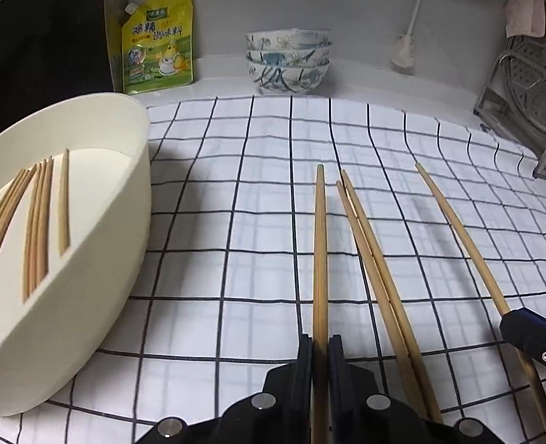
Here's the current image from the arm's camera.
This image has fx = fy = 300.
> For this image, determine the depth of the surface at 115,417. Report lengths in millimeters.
~122 millimeters
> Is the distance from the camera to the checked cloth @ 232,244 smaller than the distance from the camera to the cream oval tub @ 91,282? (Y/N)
N
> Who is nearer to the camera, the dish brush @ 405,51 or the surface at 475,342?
the surface at 475,342
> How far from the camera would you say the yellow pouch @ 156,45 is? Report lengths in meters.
~0.417 meters
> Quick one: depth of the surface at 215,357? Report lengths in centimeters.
~15.3 centimeters
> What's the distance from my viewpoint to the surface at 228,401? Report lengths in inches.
~5.3 inches
